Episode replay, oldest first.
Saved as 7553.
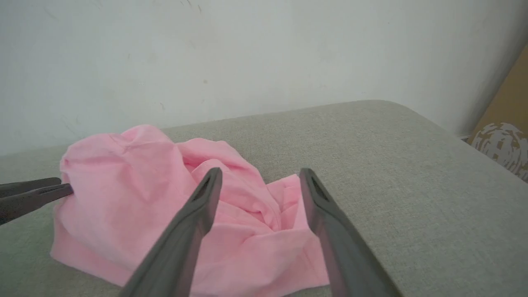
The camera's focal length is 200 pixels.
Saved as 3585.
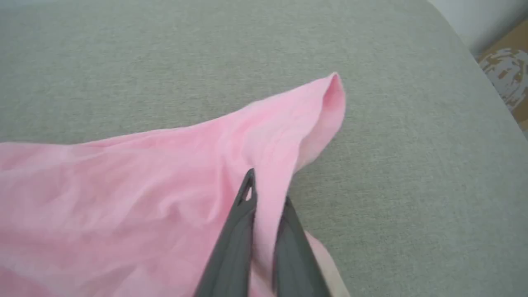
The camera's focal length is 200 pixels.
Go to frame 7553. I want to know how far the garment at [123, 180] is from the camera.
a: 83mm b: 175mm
b: 175mm
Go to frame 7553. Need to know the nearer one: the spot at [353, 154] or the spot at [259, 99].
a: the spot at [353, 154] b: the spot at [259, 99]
a: the spot at [353, 154]
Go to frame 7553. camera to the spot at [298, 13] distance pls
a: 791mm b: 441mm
b: 441mm
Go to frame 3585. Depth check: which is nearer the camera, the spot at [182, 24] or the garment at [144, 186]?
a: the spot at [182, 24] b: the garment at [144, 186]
b: the garment at [144, 186]
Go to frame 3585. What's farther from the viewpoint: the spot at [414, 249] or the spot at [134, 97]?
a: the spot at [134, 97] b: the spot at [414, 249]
a: the spot at [134, 97]
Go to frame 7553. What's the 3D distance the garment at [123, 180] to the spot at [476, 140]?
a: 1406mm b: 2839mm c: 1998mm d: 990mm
d: 990mm
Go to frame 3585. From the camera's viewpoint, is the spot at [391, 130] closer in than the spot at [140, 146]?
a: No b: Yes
a: No
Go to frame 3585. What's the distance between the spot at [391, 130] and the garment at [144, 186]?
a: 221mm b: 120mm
a: 221mm
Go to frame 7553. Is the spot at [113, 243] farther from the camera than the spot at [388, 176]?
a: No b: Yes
a: No
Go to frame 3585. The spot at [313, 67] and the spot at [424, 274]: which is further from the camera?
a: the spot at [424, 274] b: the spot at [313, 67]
b: the spot at [313, 67]
